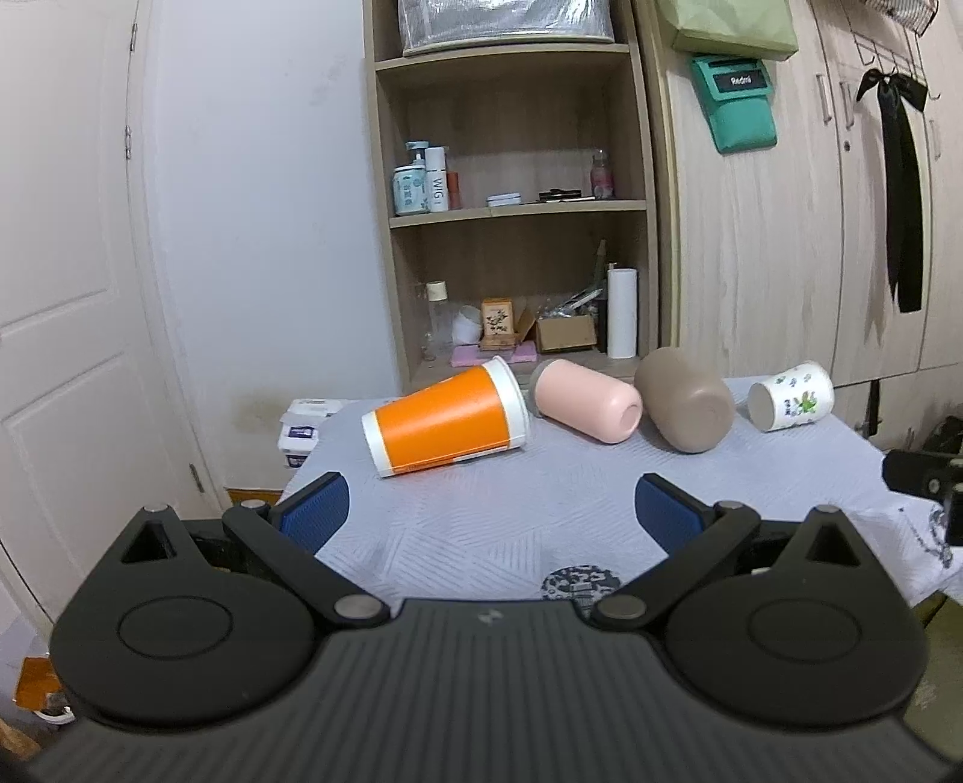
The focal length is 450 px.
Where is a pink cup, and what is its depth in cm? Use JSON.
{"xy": [600, 406], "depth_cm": 41.2}
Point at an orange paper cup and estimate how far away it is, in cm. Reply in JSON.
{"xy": [473, 414], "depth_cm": 38.6}
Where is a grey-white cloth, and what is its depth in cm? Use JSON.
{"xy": [483, 528], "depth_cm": 32.5}
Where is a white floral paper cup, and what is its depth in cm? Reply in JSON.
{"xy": [800, 395], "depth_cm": 38.2}
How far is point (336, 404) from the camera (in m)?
1.122
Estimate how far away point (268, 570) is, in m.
0.066
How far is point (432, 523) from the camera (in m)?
0.335
